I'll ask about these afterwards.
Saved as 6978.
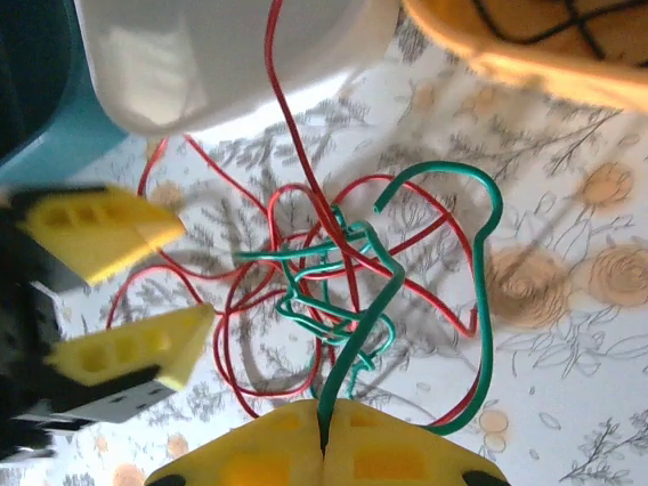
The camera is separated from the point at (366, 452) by 7.0 cm.
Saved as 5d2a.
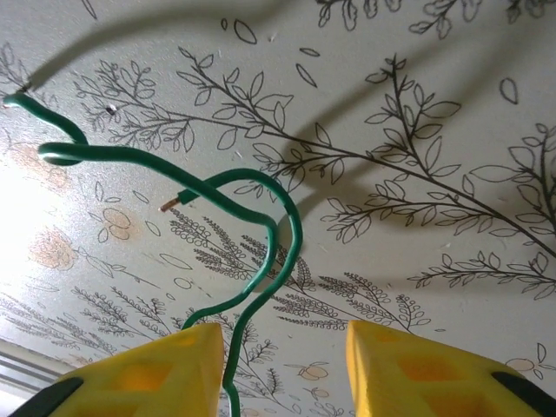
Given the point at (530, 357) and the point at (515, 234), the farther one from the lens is the point at (530, 357).
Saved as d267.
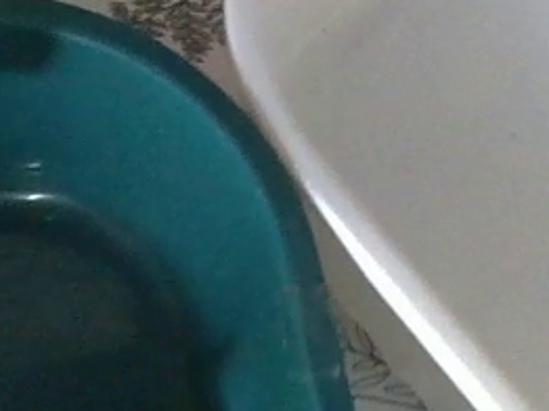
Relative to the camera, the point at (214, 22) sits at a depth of 19.9 cm.
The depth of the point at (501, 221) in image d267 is 19.3 cm.
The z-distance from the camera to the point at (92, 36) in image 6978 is 23.4 cm.
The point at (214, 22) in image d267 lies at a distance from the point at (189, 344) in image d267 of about 7.9 cm.
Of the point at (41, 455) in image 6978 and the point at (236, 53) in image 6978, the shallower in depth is the point at (41, 455) in image 6978.
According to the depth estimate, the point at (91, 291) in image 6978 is 32.4 cm from the camera.
